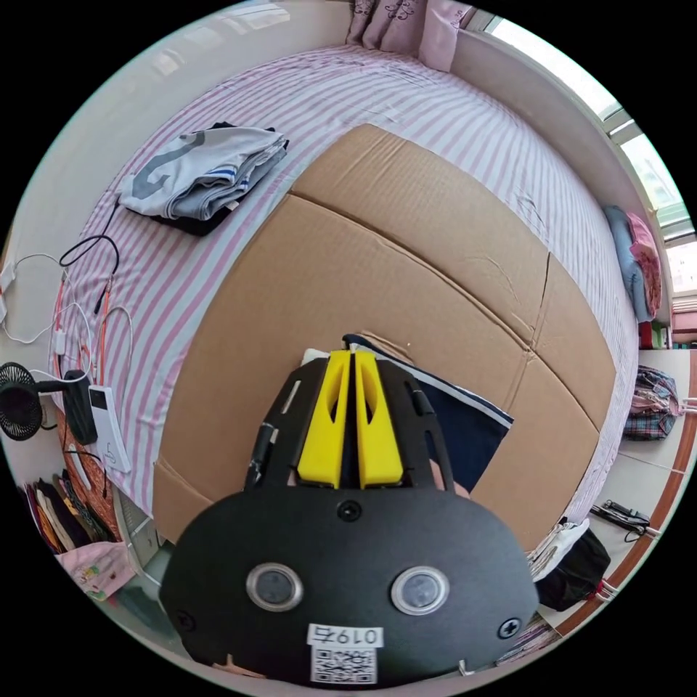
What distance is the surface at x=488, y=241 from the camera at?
0.425m.
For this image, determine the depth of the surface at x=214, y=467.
I'd say 0.364m.
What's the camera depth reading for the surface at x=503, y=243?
Approximately 0.430m.
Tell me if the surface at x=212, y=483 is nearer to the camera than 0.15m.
no
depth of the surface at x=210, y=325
It's roughly 0.371m from the lens.
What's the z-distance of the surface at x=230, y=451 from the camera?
0.368m or so.
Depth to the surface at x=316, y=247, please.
That's 0.390m.
